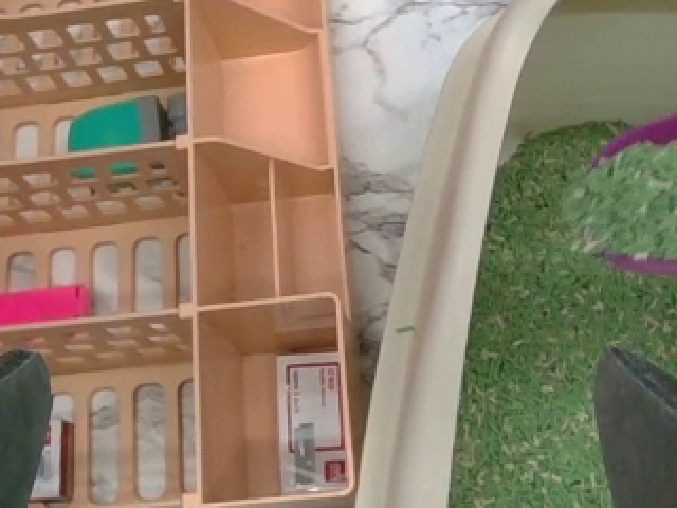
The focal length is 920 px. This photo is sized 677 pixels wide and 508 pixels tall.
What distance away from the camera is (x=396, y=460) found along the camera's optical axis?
13.53 inches

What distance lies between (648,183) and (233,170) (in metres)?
0.211

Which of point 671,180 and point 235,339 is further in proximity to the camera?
point 235,339

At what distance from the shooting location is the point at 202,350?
397mm

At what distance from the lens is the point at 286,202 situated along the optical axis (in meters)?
0.478

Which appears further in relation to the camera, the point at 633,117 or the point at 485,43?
the point at 633,117

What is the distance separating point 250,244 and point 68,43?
0.141 metres

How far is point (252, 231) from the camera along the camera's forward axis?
1.594 feet

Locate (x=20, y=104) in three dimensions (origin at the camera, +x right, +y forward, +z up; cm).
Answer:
(-18.3, 53.2, 8.6)

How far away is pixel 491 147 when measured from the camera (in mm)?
341

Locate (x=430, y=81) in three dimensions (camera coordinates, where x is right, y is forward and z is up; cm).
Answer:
(5.2, 51.6, 9.7)

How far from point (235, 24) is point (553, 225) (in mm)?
194

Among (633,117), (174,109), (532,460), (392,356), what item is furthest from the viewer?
(174,109)

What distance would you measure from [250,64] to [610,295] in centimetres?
22.7

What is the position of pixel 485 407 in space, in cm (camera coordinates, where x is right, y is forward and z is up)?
(7.0, 43.6, -7.3)

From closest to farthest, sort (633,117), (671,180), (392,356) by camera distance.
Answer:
(671,180)
(392,356)
(633,117)

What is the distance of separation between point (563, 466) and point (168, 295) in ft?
0.722

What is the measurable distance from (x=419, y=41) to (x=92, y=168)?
0.201 metres

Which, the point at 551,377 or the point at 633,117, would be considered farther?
the point at 633,117

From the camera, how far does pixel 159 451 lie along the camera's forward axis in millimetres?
467

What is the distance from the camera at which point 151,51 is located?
1.629 ft

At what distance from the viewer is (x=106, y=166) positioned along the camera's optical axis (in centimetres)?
44.2

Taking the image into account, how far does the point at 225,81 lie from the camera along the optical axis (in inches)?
19.57
